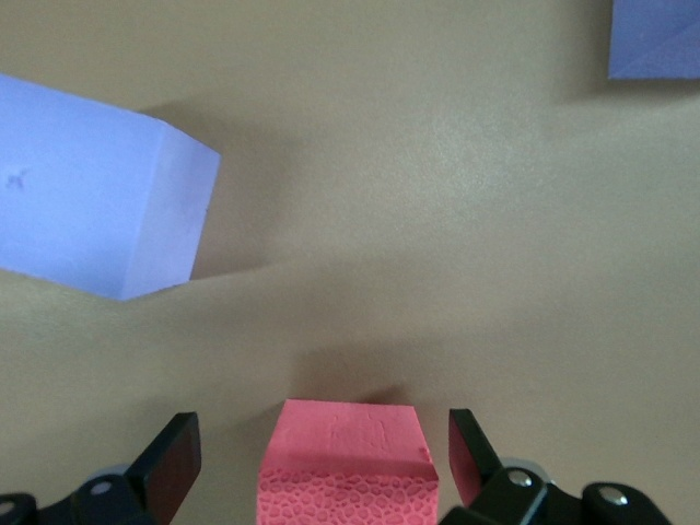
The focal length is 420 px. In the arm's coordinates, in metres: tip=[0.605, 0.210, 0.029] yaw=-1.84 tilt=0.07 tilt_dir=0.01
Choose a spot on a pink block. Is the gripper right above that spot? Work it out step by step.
Pink block: pixel (343, 462)
Where the gripper would land: (329, 394)
Error right in the image ≈ 0.008 m
Error up in the image ≈ -0.005 m
Image right, in the arm's axes = (cos(yaw), sin(yaw)) = (cos(-1.84), sin(-1.84)) = (-0.266, -0.964)
Image up, in the arm's axes = (-sin(yaw), cos(yaw)) = (0.964, -0.266)
Move = error right × image right + error up × image up = 0.008 × (-0.266, -0.964) + (-0.005) × (0.964, -0.266) = (-0.007, -0.006) m
Goal = tip + move = (0.605, 0.210) + (-0.007, -0.006) = (0.598, 0.204) m
Length of the move = √((-0.007)² + (-0.006)²) = 0.009 m
Lined up (within 0.02 m)? 0.009 < 0.02, so yes
